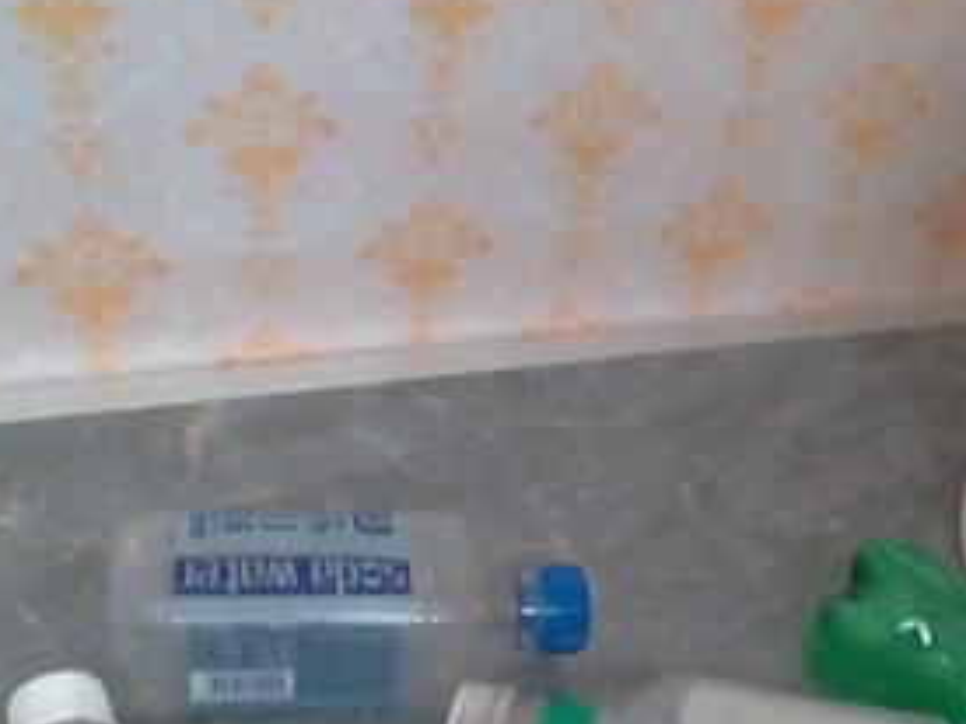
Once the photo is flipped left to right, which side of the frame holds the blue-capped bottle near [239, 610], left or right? Right.
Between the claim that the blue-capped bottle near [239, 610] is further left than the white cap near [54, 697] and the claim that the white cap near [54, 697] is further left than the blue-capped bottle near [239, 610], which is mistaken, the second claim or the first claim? The first claim.
